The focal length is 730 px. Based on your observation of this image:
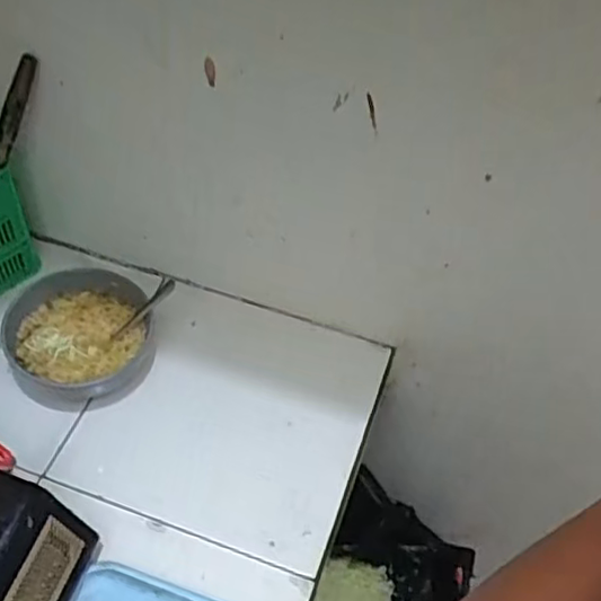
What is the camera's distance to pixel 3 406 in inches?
29.71

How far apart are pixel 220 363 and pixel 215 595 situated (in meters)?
0.252

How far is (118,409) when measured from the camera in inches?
29.99

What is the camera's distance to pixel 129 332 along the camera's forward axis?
78.0cm

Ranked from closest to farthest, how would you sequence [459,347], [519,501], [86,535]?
[86,535]
[459,347]
[519,501]

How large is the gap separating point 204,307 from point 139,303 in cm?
9.0

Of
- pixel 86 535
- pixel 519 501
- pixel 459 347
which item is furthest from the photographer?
pixel 519 501

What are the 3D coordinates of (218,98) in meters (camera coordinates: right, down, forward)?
(-0.076, -0.185, 0.676)

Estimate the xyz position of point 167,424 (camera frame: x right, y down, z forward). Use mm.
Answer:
(-142, 133, 762)

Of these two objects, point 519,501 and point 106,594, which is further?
point 519,501

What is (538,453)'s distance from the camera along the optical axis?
3.069 ft

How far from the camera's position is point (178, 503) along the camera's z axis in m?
0.718

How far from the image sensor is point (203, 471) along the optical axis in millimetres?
741

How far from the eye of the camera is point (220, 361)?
818 millimetres

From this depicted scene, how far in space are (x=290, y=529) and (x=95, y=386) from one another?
255mm

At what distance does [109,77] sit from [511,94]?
1.210ft

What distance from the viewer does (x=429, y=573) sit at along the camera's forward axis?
3.575 ft

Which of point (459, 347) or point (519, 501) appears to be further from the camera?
point (519, 501)

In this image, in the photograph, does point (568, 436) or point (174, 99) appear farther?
point (568, 436)

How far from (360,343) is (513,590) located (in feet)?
1.529

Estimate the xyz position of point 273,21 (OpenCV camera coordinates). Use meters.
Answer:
(-0.021, -0.206, 0.549)

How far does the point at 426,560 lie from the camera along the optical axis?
1.089 m

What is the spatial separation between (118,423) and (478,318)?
40.7 centimetres
